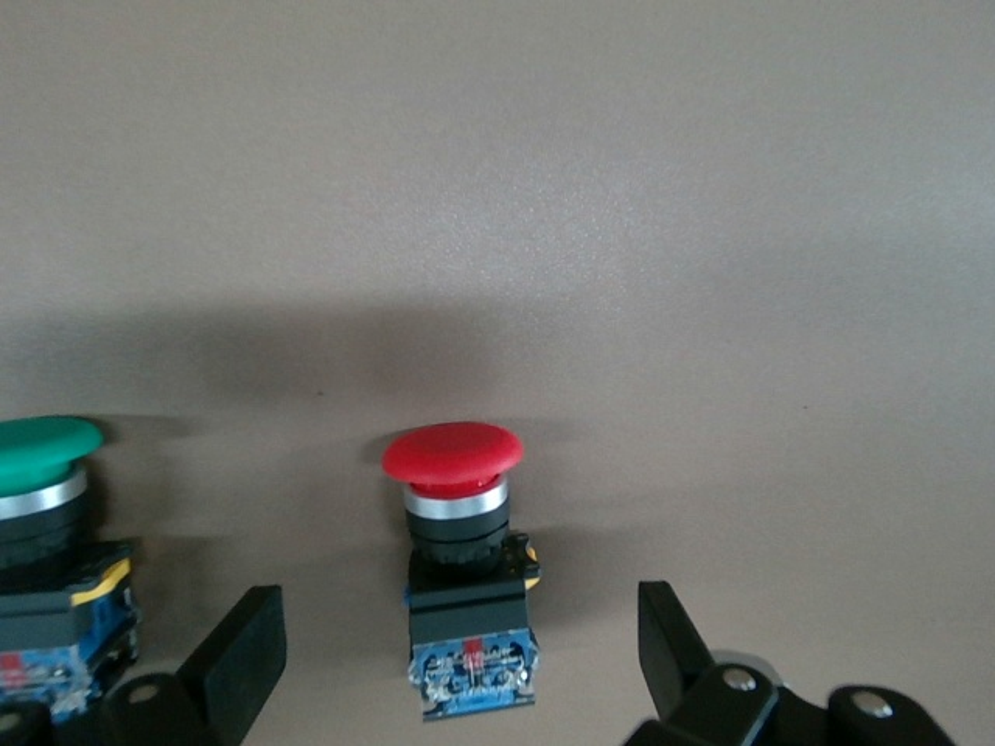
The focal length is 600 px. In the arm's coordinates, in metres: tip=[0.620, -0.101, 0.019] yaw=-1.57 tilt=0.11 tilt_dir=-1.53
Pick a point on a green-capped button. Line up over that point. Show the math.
Green-capped button: pixel (39, 515)
Spot straight below the gripper: (460, 588)
Gap right in the picture ≈ -0.109 m
Gap up in the picture ≈ 0.026 m
Picture right, in the arm's axes = (cos(yaw), sin(yaw)) = (cos(-1.57), sin(-1.57)) = (0.001, -1.000)
Picture up, in the arm's axes = (-sin(yaw), cos(yaw)) = (1.000, 0.001)
Move = gap right × picture right + gap up × picture up = -0.109 × (0.001, -1.000) + 0.026 × (1.000, 0.001) = (0.026, 0.109) m
New position = tip + move = (0.620, -0.101) + (0.026, 0.109) = (0.646, 0.008) m
Distance to move = √(0.026² + 0.109²) = 0.112 m
Already lined up (within 0.02 m)? 0.112 ≥ 0.02, so no
